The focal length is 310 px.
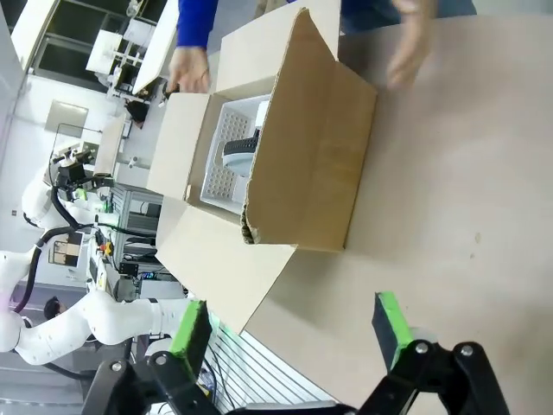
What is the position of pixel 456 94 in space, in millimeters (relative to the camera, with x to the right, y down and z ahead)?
(233, -155, 338)

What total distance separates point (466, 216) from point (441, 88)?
17.4 centimetres

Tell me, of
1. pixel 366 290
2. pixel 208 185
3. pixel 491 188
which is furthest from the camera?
pixel 208 185

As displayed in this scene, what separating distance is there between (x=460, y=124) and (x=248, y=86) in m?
0.385

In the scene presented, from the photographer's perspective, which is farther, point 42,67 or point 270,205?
point 42,67

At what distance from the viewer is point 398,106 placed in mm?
405

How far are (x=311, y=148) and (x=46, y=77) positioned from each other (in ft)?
20.547

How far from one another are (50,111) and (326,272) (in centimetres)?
608.1

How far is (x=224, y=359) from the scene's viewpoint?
0.875 meters

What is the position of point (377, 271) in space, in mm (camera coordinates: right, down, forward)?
(135, 76, 402)

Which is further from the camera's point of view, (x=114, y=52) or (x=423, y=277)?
(x=114, y=52)

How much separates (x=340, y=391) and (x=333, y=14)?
21.40 inches

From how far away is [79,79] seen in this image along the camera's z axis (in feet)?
15.275

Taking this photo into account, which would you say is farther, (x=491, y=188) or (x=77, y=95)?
(x=77, y=95)

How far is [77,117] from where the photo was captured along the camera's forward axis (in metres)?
4.782

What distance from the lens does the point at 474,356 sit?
0.083 metres

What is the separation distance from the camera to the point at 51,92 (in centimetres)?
434.8

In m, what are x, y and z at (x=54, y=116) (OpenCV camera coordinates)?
(-4.056, -1.789, 4.469)

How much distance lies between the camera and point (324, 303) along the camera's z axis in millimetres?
462

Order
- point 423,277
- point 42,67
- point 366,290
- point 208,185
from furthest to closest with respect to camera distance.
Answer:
point 42,67 > point 208,185 > point 366,290 > point 423,277

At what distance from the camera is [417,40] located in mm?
273

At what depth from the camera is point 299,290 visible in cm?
50.4

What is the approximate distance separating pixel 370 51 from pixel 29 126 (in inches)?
238.33
